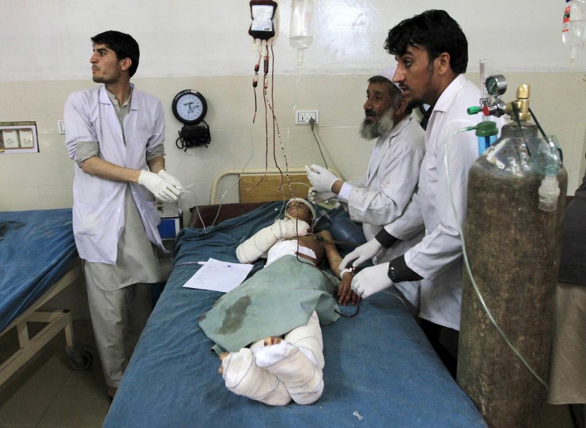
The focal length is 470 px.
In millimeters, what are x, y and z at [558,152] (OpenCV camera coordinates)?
(608, -141, 1068)

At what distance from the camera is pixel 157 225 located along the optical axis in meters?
2.47

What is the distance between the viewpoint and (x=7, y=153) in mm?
2922

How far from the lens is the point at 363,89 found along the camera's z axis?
3039 millimetres

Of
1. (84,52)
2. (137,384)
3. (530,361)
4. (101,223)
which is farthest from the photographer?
(84,52)

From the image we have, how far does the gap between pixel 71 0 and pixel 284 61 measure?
1339 millimetres

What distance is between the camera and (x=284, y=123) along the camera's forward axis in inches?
121

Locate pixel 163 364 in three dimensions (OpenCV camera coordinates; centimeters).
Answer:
(-39, 46, 142)

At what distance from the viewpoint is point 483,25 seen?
3002mm

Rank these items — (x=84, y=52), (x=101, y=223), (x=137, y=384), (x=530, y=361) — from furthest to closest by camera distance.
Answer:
1. (x=84, y=52)
2. (x=101, y=223)
3. (x=137, y=384)
4. (x=530, y=361)

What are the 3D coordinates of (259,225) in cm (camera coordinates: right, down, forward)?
(-20, 7, 277)

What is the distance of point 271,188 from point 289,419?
6.85 ft

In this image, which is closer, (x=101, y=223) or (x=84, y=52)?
(x=101, y=223)

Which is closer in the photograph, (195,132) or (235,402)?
(235,402)

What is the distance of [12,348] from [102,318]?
0.96 metres

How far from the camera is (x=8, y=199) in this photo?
2998 millimetres

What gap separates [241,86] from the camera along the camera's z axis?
2.99m

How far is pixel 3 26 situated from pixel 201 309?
2.30m

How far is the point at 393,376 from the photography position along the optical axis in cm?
133

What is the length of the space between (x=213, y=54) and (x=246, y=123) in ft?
1.57

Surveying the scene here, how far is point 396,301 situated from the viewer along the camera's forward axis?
1.82m

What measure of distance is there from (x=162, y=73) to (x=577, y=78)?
2.70 meters

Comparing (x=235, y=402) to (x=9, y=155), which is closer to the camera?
(x=235, y=402)
